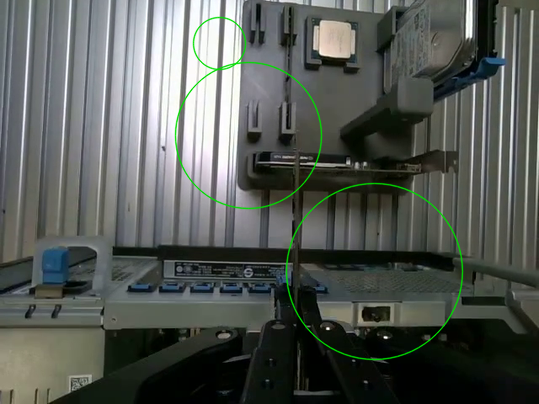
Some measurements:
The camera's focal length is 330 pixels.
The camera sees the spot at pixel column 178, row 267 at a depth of 35 cm.
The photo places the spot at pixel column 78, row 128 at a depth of 36 cm.
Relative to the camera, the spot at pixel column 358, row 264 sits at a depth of 37 cm.
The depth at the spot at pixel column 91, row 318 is 20 cm.
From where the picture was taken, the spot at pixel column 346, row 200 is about 40 cm away.
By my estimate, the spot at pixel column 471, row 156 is 41 cm from the camera.
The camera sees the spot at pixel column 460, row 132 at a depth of 41 cm.
